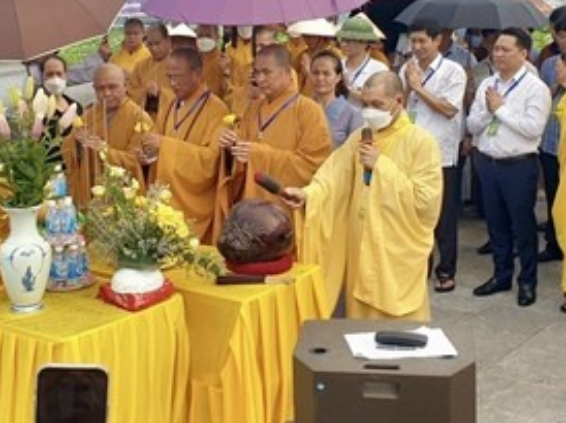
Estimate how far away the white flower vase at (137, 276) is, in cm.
347.1
